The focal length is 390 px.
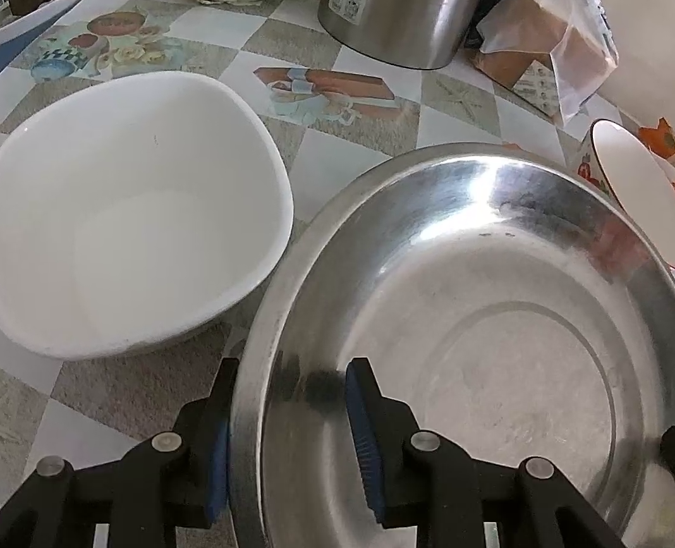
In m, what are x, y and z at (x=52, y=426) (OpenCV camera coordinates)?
(-0.119, 0.066, 0.122)

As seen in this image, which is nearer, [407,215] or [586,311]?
[407,215]

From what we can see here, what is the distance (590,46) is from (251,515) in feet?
1.15

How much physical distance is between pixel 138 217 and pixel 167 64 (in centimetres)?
12.7

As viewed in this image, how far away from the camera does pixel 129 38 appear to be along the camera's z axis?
22.3cm

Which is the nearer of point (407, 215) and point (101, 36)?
point (407, 215)

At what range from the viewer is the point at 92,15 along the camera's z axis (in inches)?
8.96

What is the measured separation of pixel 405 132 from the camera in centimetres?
23.4

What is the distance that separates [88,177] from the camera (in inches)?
5.69

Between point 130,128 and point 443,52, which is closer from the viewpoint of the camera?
point 130,128

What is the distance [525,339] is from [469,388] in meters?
0.04

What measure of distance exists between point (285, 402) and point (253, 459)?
2.8 centimetres

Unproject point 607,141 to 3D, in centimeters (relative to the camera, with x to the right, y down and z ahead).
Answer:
(19.5, -9.2, 21.5)

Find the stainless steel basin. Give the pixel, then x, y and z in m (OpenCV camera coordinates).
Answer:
(503, 342), at (0.074, 0.030, 0.158)

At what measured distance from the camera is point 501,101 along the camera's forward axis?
28.5cm

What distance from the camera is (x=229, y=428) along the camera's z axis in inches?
3.49

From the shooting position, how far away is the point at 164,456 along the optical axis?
69mm

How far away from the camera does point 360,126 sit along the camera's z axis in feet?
0.75
